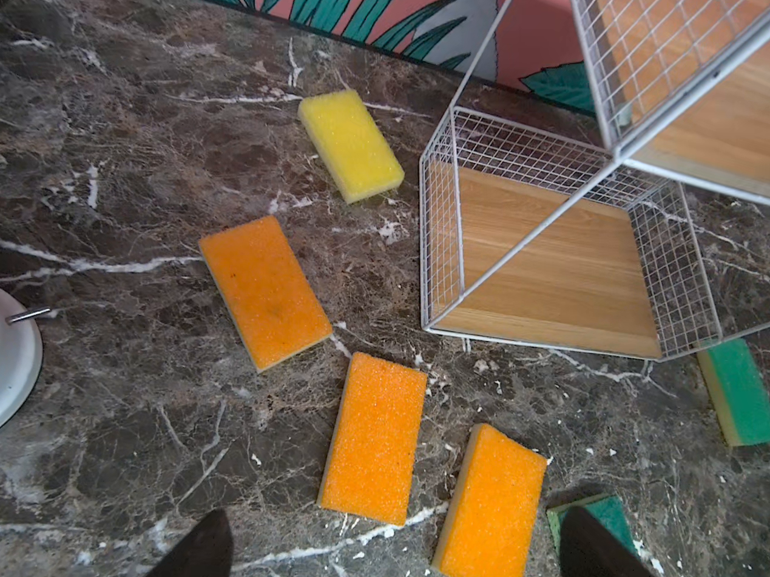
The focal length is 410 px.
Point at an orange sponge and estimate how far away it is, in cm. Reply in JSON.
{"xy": [378, 423], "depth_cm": 33.7}
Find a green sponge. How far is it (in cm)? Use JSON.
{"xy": [746, 416], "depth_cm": 47.5}
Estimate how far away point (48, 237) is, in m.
0.33
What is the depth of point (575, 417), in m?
0.42
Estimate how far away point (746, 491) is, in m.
0.46
